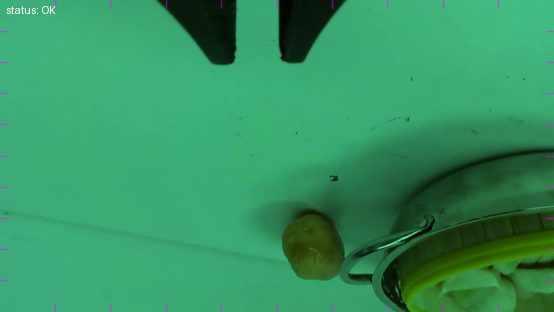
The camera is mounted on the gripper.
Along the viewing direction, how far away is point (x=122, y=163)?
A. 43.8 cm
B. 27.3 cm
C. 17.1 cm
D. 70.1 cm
A. 43.8 cm
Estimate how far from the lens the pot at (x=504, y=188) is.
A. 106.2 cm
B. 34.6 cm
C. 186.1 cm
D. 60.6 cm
B. 34.6 cm
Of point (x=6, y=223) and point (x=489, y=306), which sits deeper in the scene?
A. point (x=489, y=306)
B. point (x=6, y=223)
B. point (x=6, y=223)
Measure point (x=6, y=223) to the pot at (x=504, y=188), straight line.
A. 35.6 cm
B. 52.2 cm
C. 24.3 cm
B. 52.2 cm
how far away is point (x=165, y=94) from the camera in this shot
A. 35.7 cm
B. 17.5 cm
A. 35.7 cm
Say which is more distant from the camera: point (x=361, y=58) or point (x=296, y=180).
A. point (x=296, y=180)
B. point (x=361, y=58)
A. point (x=296, y=180)
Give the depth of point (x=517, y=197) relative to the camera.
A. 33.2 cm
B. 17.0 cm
A. 33.2 cm
